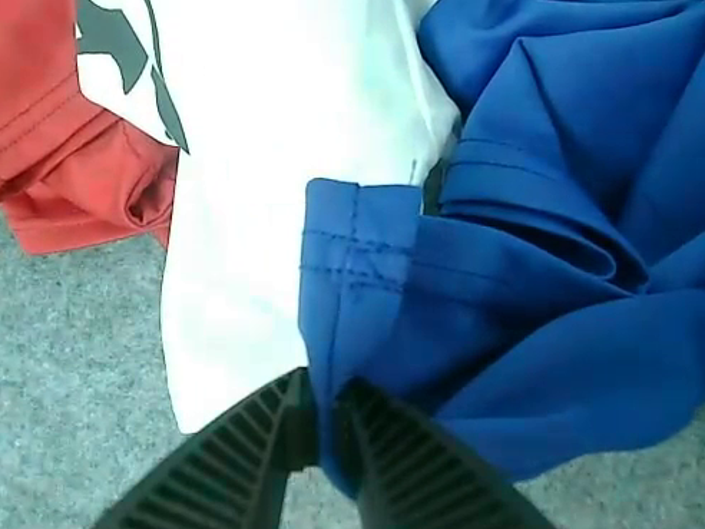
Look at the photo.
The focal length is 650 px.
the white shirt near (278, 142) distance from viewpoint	16.7 centimetres
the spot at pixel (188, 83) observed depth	16.7 centimetres
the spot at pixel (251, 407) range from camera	11.5 centimetres
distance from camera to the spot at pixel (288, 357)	19.1 centimetres
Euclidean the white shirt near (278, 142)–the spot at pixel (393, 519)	10.4 centimetres
